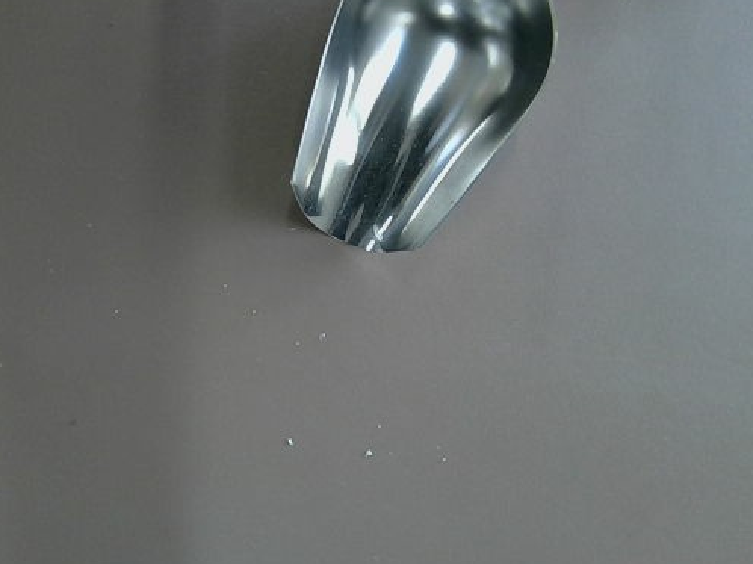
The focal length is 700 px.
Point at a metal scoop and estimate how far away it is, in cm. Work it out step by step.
Pixel: (425, 94)
Edge pixels: (328, 32), (533, 101)
Size in pixels = √((533 - 328)² + (101 - 32)²) = 216 px
Physical size ≈ 9.6 cm
Distance from the camera = focal length × physical size / size in pixels = 700 × 9.6 / 216 = 31.1 cm
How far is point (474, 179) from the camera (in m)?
0.32
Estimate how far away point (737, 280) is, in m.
0.36
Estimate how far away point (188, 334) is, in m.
0.34
